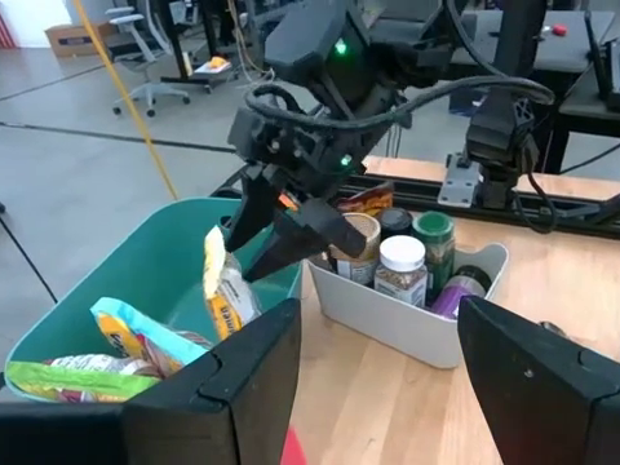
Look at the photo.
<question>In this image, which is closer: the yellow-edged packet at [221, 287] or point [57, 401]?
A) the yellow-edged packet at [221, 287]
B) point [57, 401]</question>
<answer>B) point [57, 401]</answer>
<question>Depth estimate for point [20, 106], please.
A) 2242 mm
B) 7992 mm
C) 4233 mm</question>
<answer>C) 4233 mm</answer>
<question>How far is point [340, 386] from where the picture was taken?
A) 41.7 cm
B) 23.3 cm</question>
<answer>A) 41.7 cm</answer>
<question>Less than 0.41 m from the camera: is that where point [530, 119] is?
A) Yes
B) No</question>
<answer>B) No</answer>
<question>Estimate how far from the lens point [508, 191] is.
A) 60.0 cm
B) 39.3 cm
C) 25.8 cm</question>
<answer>A) 60.0 cm</answer>
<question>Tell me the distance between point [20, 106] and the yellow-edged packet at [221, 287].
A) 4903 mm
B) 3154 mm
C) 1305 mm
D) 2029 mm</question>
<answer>A) 4903 mm</answer>
